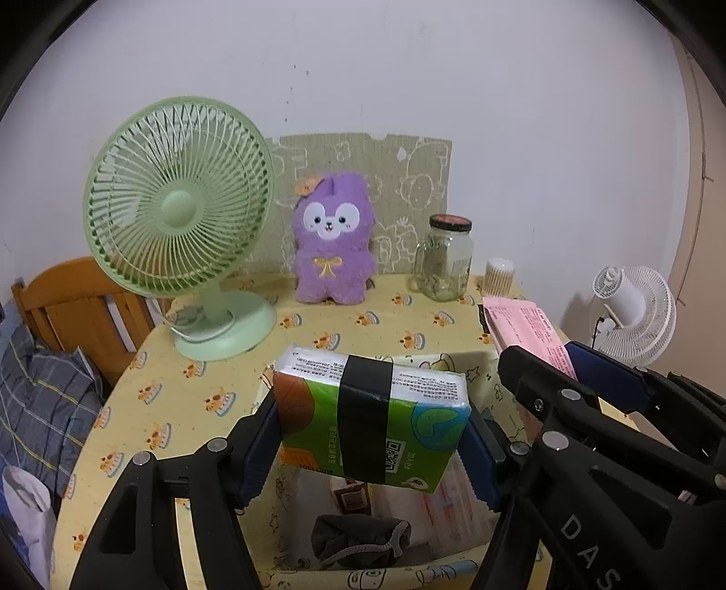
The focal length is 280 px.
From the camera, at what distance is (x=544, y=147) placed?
17.09 inches

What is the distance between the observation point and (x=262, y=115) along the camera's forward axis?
1.234ft

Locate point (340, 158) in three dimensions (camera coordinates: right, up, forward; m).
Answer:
(-0.046, 0.283, 0.440)

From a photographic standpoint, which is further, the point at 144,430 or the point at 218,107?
the point at 144,430

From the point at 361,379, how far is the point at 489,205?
54.6 cm

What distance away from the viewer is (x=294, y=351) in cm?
10.6

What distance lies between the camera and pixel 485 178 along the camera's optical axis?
1.559 ft

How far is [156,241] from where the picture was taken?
204 mm

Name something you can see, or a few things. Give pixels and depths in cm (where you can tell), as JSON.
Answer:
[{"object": "table", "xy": [191, 399], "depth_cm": 27.9}, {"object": "green fan", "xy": [179, 213], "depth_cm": 20.2}, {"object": "glass jar", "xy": [446, 258]}, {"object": "dark pouch", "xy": [358, 538]}, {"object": "purple plush", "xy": [333, 243], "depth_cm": 42.2}, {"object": "green tissue pack", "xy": [376, 418], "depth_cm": 9.1}]

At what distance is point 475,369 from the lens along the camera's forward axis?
0.700 feet

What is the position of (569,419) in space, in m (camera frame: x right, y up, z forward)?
(0.055, -0.028, 0.057)

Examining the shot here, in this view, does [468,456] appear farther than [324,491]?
No

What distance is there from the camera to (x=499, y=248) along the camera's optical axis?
56.0cm

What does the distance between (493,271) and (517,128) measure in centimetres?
32.0

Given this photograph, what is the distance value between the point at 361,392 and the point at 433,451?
3.6 centimetres

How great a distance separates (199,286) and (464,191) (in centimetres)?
48.8

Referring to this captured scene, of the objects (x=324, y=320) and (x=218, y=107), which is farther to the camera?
(x=324, y=320)

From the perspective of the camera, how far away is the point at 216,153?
0.688ft
